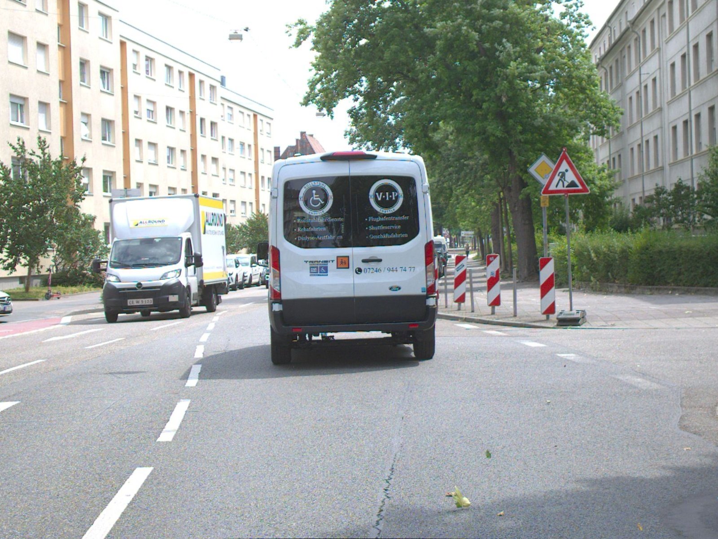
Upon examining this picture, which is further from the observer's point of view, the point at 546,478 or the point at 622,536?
the point at 546,478

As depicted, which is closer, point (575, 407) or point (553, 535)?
point (553, 535)

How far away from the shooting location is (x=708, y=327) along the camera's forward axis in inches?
942

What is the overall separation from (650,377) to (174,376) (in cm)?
537

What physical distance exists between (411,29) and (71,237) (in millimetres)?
23641

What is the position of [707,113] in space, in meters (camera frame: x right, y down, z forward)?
(15.30, -6.78, 67.61)

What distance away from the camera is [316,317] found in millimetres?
17040

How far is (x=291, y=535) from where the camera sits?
26.3 feet

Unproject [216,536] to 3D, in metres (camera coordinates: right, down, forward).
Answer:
(-0.74, 1.38, 7.99)

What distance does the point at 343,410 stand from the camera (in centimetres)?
1353

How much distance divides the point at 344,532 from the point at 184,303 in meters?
29.4

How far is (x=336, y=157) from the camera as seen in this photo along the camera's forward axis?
17486mm

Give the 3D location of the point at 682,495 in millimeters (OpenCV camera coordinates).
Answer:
(1911, 1323, 9102)

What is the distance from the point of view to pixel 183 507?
8.77 m

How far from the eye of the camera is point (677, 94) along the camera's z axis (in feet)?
256

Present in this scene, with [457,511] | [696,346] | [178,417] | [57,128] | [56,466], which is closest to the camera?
[457,511]

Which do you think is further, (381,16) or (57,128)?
(57,128)

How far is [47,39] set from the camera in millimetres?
70688

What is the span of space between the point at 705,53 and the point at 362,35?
67.9 ft

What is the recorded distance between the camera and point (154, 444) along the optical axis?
11.6 m

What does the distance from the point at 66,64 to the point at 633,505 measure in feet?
221

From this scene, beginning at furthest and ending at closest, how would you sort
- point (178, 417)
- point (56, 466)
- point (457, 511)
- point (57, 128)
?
point (57, 128) > point (178, 417) > point (56, 466) > point (457, 511)

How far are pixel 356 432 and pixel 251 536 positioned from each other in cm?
404
